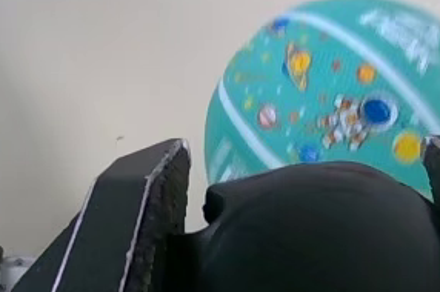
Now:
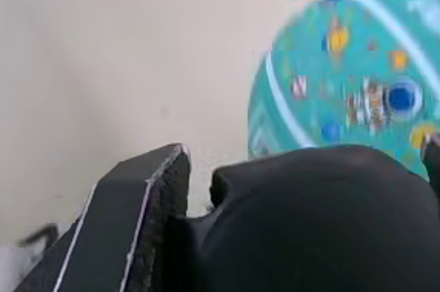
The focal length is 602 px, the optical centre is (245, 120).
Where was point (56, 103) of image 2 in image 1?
[7, 127]
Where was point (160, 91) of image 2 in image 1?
[117, 115]
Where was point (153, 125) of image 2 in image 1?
[108, 149]
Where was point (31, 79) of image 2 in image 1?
out of view
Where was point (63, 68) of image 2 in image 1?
[17, 92]
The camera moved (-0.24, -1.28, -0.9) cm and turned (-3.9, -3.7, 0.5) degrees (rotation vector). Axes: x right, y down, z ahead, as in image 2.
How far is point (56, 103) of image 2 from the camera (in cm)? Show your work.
In image 1: (7, 127)
Lens distortion: small
Without the rotation = (7, 127) rotated by (3.9, 3.7, -0.5) degrees = (50, 88)
Disparity in y = 88 - 103 = -15 px
Pixels from centre = 88 - 120 = -32 px
Depth = (focal length · move down - pixels from centre · move ahead) / disparity = (602 · (-1.28) - (-32) · (-0.9)) / (-15) = (-770.56 - 28.8) / (-15) = -799.36 / (-15) = 53.3 cm
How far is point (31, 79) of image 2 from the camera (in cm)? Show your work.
In image 1: out of view, so can't triangulate
Estimated depth ≈ 57.1 cm
